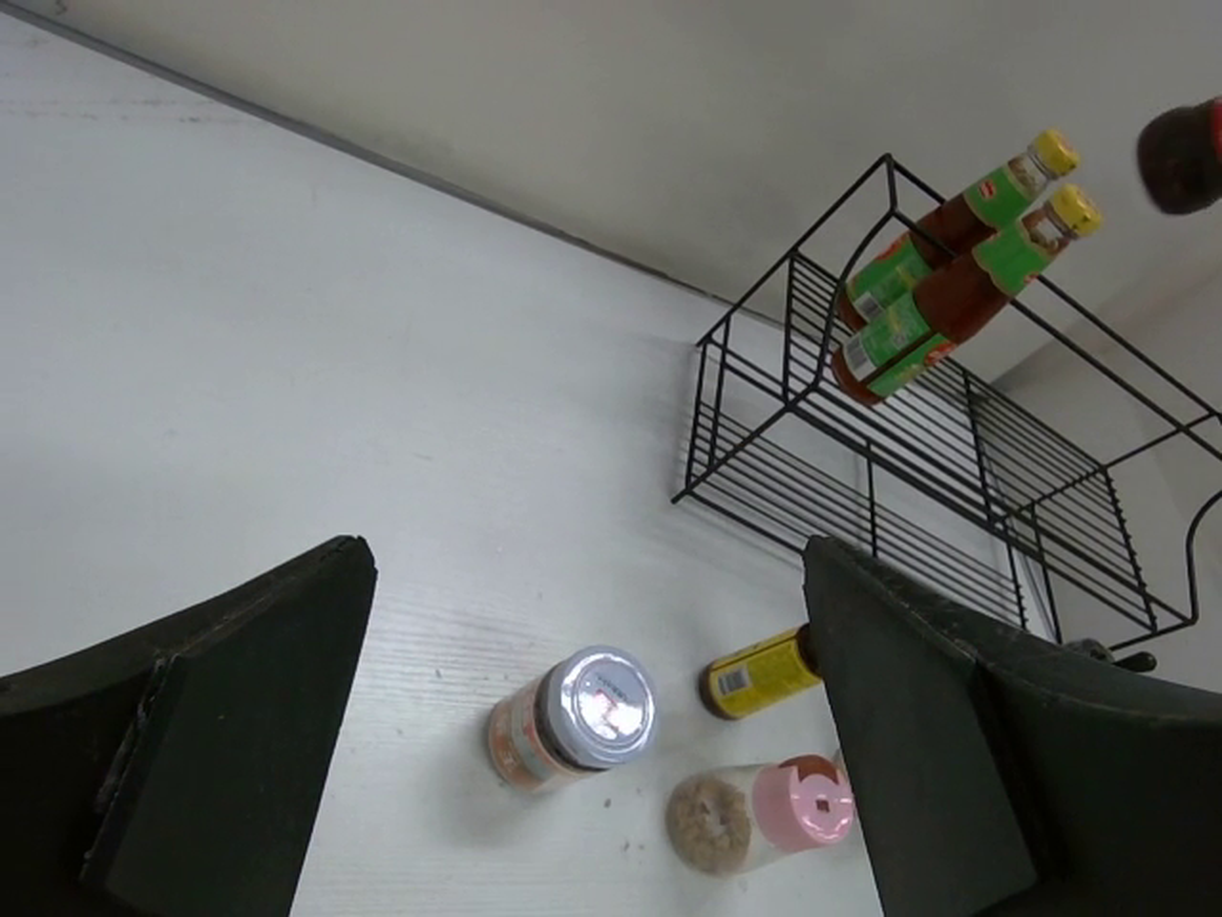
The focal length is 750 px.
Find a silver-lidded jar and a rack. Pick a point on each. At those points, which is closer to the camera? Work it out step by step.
Silver-lidded jar: at (583, 721), depth ~ 37.0 cm
Rack: at (948, 444), depth ~ 86.4 cm
Comparison: 37.0 < 86.4
Closer: silver-lidded jar
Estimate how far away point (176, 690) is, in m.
0.08
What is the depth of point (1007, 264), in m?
0.46
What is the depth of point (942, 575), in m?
0.76
